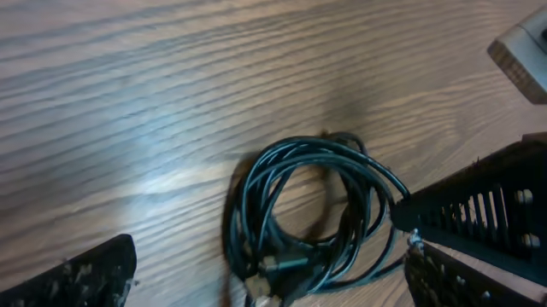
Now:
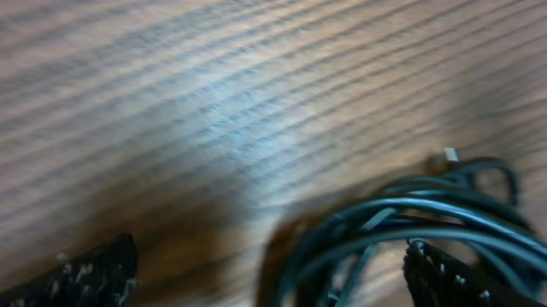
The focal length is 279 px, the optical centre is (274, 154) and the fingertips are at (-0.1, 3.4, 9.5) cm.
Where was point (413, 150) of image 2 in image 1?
[315, 129]
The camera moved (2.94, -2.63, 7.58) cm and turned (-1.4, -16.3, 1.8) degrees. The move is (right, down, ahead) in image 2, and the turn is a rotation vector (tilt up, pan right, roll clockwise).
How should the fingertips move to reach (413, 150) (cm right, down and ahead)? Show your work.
Match in image 1: (315, 129)
Lens distortion: small
Without the rotation = (315, 129) rotated by (1.4, 16.3, -1.8) degrees = (401, 117)
Disparity in y = 117 − 150 = -33 px
Pixels from centre = 117 − 154 = -37 px
Depth = (focal length × move down − pixels from centre × move ahead) / disparity = (279 × (-2.63) − (-37) × 7.58) / (-33) = (-733.77 − (-280.46)) / (-33) = -453.31 / (-33) = 13.7 cm
Right of the camera = (x − centre x) × depth / focal length = (413 − 274) × 13.7 / 279 = 6.8 cm
Down from the camera = (y − centre y) × depth / focal length = (150 − 154) × 13.7 / 279 = -0.2 cm
From the fingertips = (right, down, depth) − fingertips = (6.8, -0.2, 13.7) − (-0.1, 3.4, 9.5) = (6.9, -3.6, 4.2) cm
Between the fingers? no
